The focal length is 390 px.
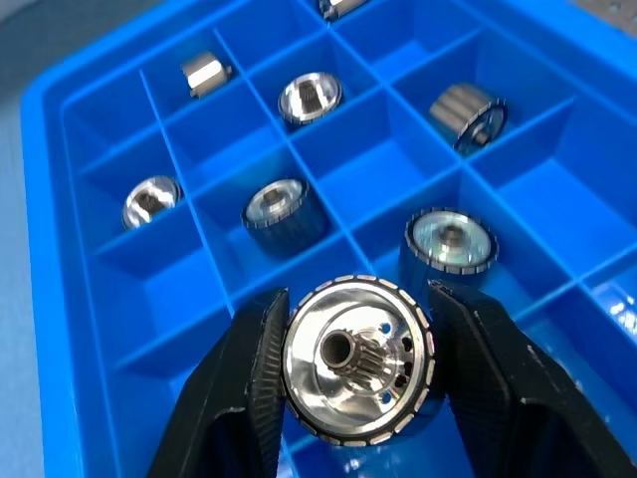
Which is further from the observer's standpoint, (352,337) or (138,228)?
(138,228)

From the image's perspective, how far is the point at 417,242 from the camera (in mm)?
145

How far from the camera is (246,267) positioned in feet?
0.606

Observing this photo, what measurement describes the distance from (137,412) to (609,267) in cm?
16.6

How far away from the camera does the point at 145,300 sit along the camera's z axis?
188 mm

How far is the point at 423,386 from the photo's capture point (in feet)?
0.262

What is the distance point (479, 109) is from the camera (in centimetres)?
16.2

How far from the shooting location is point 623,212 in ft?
0.492

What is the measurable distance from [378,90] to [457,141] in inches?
1.64

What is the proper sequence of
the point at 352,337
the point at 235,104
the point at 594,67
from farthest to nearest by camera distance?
the point at 235,104 > the point at 594,67 > the point at 352,337

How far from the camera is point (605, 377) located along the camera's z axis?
129 millimetres

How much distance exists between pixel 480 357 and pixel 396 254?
0.338ft

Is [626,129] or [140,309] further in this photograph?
[140,309]

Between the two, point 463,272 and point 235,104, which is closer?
point 463,272

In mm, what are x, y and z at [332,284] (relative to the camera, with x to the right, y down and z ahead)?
(4, 11, 98)

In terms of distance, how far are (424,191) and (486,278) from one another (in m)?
0.044

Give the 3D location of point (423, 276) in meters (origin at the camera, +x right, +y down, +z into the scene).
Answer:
(0.039, 0.013, 0.146)

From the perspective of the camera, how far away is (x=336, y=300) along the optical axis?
9.7 centimetres

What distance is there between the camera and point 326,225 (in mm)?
174

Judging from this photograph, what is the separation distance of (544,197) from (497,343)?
121 mm

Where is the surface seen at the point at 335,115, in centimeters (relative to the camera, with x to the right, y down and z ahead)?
(0.8, -5.7, 17.6)

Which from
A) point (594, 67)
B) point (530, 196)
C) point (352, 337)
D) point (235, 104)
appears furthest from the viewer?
point (235, 104)

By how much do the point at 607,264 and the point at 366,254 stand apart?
8.3cm
